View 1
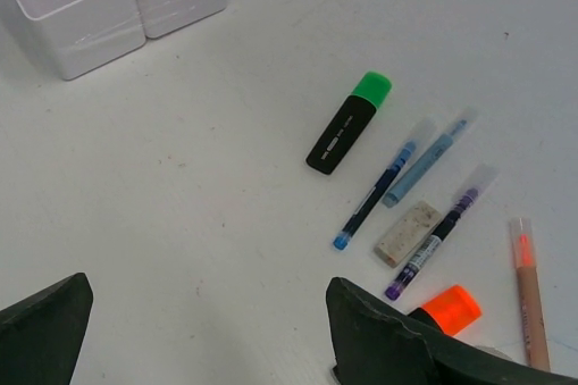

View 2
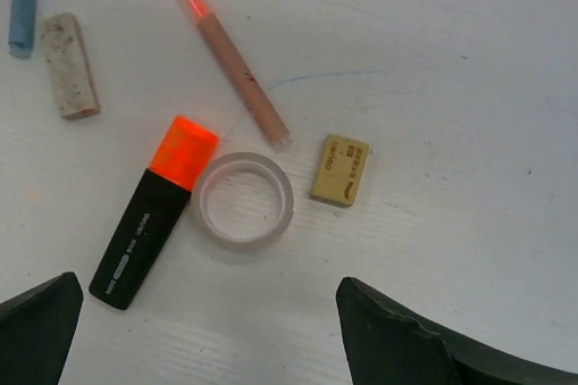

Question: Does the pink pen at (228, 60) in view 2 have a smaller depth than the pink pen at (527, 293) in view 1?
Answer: Yes

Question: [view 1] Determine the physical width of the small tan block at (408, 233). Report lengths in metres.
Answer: 0.021

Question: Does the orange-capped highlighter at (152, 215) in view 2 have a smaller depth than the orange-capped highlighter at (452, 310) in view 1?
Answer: Yes

